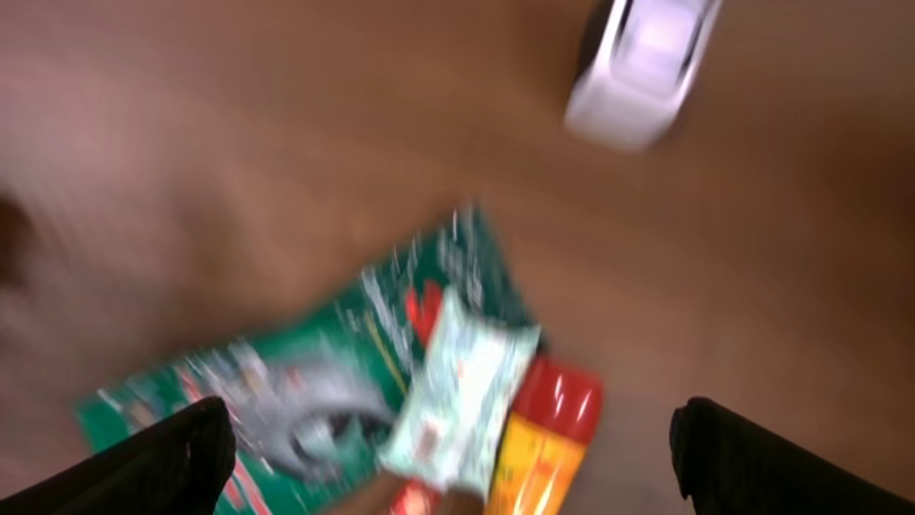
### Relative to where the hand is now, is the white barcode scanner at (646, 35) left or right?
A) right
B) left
A) right

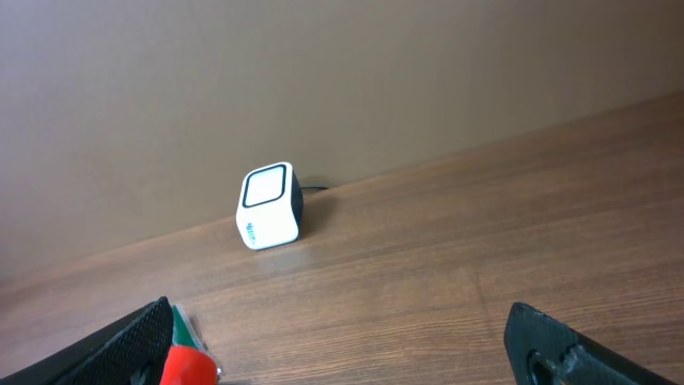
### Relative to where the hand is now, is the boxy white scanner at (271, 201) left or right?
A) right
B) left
B) left

